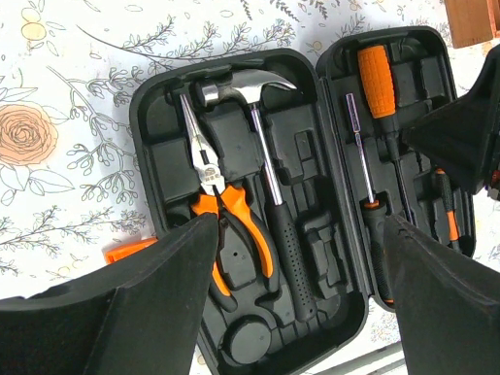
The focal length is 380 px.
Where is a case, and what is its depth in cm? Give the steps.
Location: (254, 346)
Endpoints: (281, 48), (340, 346)
Apparent span = sqrt((340 - 281)^2 + (346 - 48)^2) = 304 px
Actual span: about 25.2 cm
Distance = focal length * actual span / apparent span = 380 * 25.2 / 304 = 31.5 cm
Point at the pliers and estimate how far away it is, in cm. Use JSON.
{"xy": [218, 192], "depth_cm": 27.0}
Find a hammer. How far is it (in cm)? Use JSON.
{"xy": [249, 83], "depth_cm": 27.7}
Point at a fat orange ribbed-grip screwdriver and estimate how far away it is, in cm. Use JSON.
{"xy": [374, 63], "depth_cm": 33.0}
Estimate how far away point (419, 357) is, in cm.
10.1
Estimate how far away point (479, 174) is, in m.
0.25
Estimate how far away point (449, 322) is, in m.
0.08
